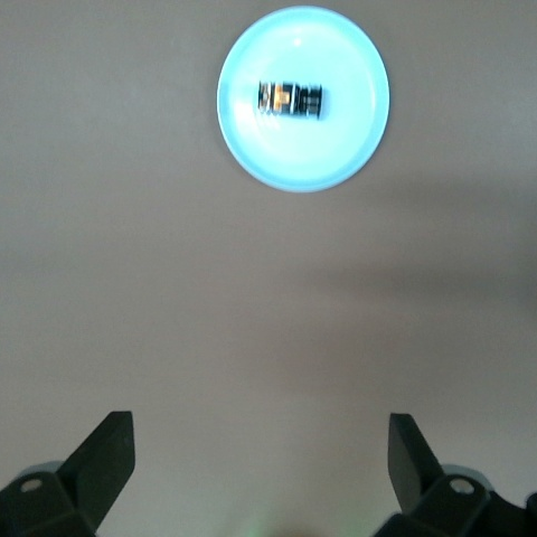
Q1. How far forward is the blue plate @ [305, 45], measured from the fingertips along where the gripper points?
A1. about 31.9 cm

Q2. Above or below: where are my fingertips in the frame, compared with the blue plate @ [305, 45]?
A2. below

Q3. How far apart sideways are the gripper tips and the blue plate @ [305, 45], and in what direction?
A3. 2.8 cm to the right

